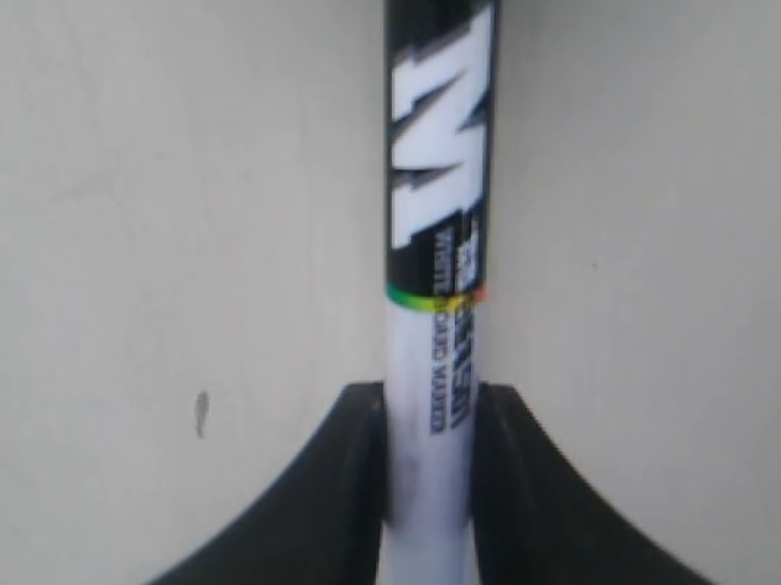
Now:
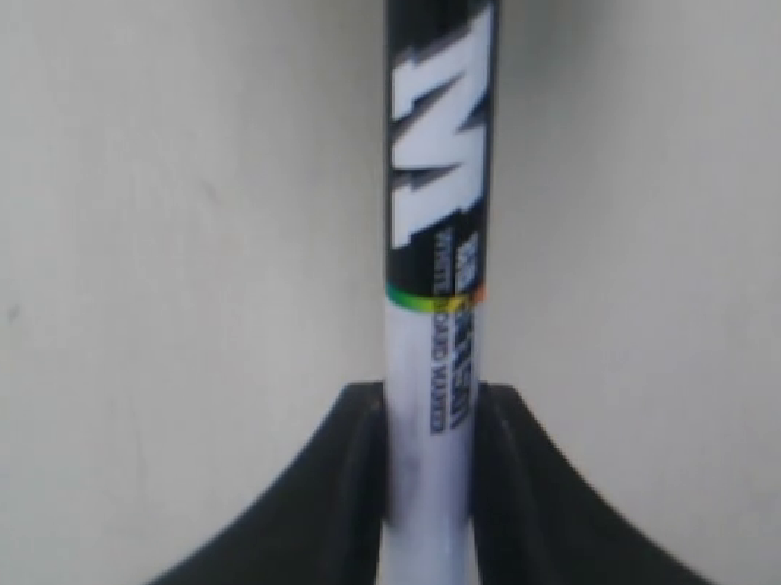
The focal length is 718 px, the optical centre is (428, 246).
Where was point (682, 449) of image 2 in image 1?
out of view
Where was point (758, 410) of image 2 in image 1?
out of view
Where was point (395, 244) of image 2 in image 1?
moved
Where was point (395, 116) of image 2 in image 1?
moved
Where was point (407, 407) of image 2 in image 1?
moved
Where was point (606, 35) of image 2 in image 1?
out of view
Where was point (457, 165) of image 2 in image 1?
moved
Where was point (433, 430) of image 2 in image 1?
moved
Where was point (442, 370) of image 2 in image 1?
moved
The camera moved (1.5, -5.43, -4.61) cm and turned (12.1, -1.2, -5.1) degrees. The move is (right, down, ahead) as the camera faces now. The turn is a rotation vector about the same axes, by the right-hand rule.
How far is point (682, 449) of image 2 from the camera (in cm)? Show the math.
Match in image 1: out of view, so can't triangulate
Depth by eye: about 17.3 cm
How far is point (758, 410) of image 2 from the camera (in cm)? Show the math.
Match in image 1: out of view, so can't triangulate
Depth by eye: about 17.0 cm
